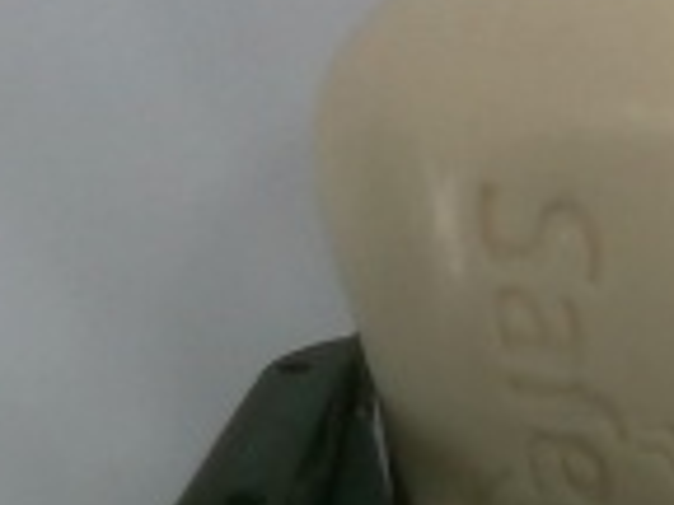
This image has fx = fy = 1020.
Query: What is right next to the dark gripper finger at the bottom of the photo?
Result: a smooth cream object
Query: Let me know the depth of point (105,11). In inches, please. Number only.
Result: 4.7
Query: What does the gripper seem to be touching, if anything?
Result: a cream object with engraved lettering
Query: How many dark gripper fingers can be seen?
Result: one
Query: Length of the straight line joining point (484,413) and the cream soap bar at (634,367)? In inches, please. Number only.
Result: 0.5
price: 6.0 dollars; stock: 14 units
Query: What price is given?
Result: The price given is 6.0 dollars.
